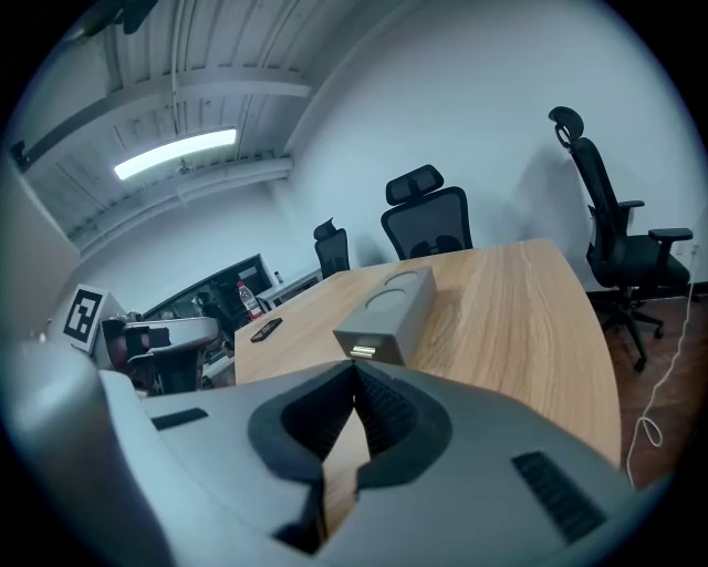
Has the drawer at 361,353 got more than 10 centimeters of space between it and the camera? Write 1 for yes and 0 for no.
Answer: 1
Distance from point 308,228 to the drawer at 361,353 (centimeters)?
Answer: 271
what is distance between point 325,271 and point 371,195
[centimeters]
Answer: 95
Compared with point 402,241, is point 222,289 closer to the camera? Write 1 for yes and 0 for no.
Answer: 0
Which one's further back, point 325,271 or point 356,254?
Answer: point 356,254
